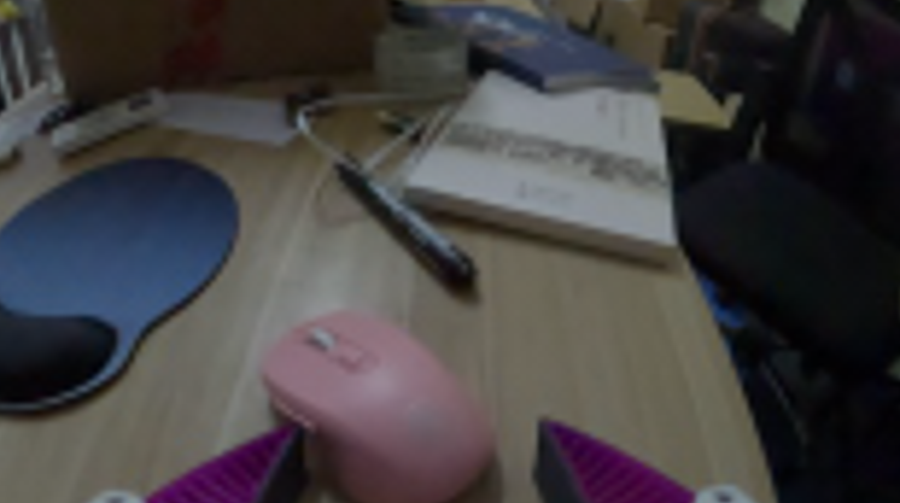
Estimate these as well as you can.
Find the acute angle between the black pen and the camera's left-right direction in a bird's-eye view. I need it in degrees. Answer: 52
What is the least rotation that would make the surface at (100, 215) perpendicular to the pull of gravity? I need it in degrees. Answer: 0
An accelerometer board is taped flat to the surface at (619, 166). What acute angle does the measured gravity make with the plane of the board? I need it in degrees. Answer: 90
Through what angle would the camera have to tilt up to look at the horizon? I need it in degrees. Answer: 40
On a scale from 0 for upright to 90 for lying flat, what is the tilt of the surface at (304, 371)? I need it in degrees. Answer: 77
